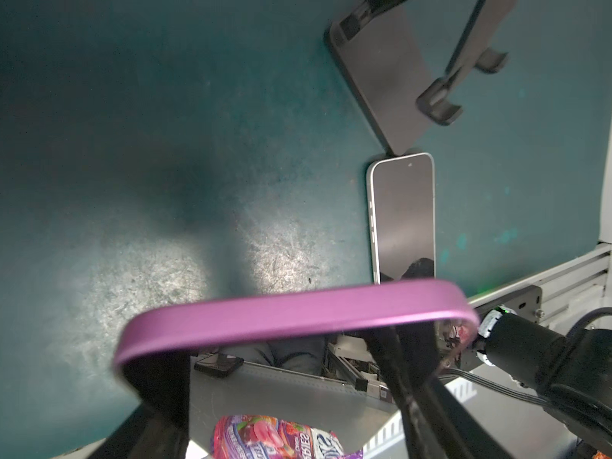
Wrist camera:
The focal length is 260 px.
Prompt: What's the length of the vector from the phone located at (x=287, y=314) to the point at (x=575, y=248), in cm?
Response: 54.0

Prompt: depth from camera for the phone located at (x=287, y=314)
Answer in cm.
Response: 4.6

Prompt: In the actual world, the point at (x=334, y=144) is how far from the point at (x=494, y=365), in cm?
Response: 32.6

Prompt: What is the depth value of the point at (x=494, y=365), in cm?
Response: 33.5

Prompt: Which has more distance from the camera: the point at (x=567, y=136) or the point at (x=575, y=248)?
Response: point at (x=575, y=248)

Prompt: How much distance separates the camera from the point at (x=575, y=332), in cm?
Response: 27.6

Prompt: Depth of the point at (x=117, y=334) from the viewer, in cm?
Response: 17.0

